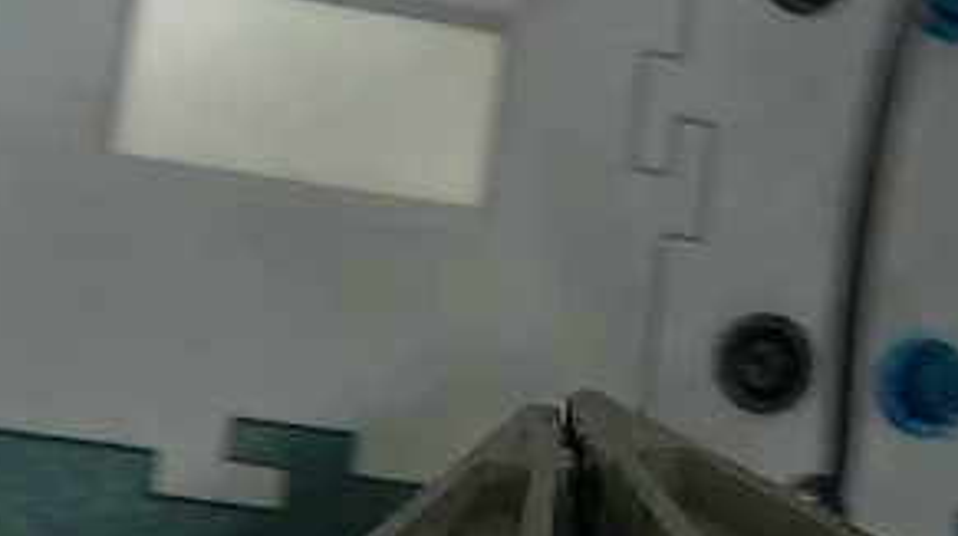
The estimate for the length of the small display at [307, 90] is 49 mm.
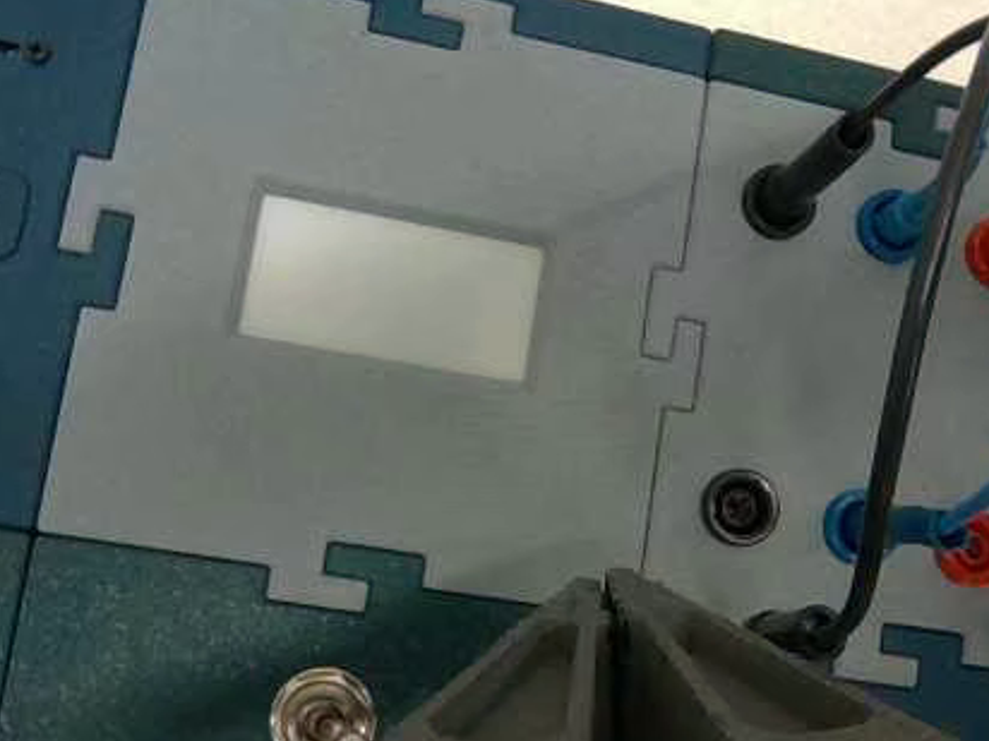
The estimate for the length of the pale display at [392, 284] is 48 mm.
